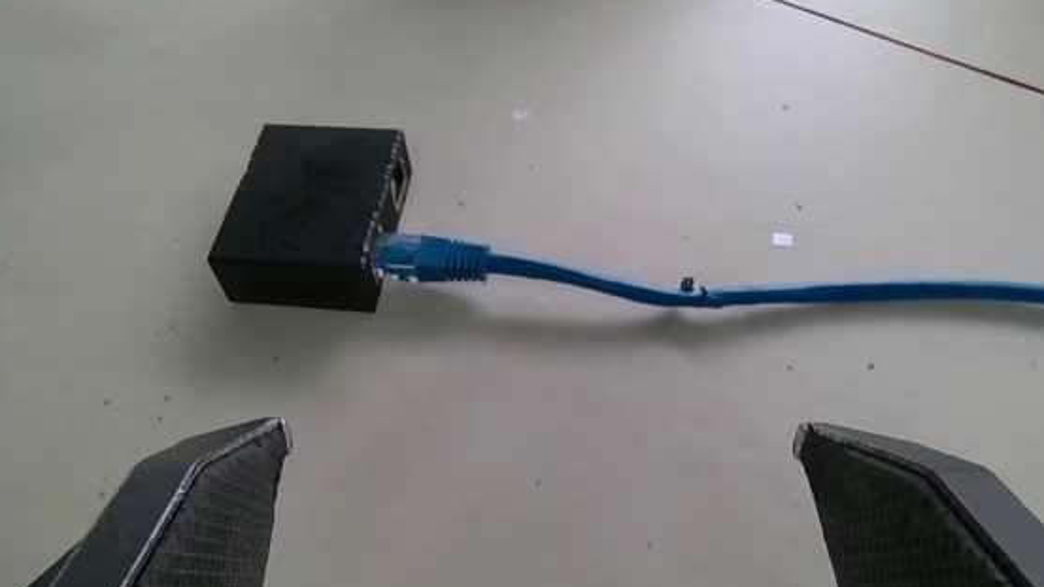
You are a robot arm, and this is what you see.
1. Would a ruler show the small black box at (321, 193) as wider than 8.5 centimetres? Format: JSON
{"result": false}
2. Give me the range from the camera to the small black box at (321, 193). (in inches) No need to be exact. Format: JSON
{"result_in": 8}
